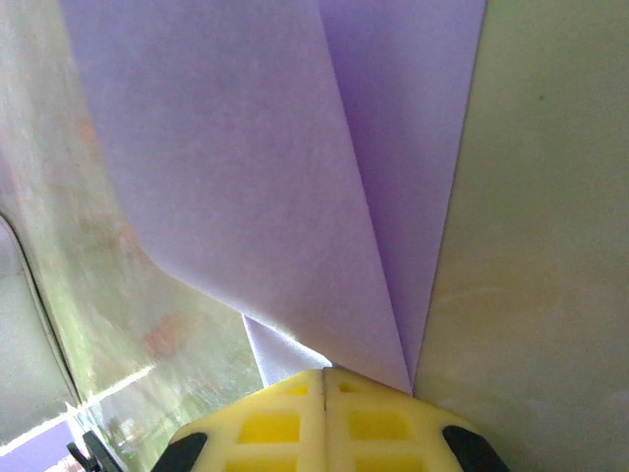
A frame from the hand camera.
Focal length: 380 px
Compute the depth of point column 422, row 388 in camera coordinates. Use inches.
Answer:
Around 2.9 in
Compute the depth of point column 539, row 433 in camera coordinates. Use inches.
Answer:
Around 2.4 in
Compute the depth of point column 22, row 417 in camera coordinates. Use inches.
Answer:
Around 16.1 in
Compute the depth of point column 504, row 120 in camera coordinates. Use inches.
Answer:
Around 2.0 in
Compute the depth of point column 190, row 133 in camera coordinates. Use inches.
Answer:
Around 3.3 in
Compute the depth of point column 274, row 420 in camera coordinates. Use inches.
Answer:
Around 2.8 in
